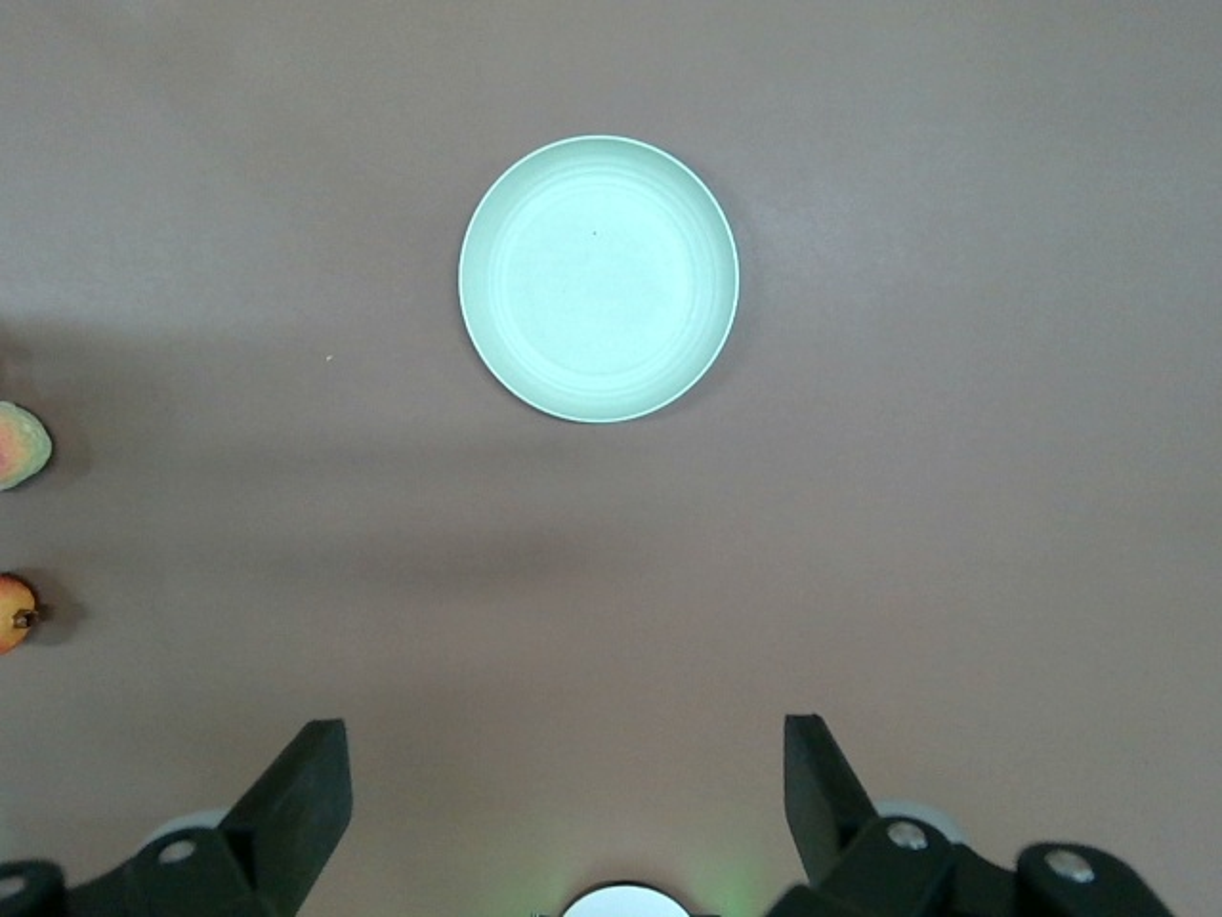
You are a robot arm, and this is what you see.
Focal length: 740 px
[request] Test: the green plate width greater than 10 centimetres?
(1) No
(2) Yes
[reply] 2
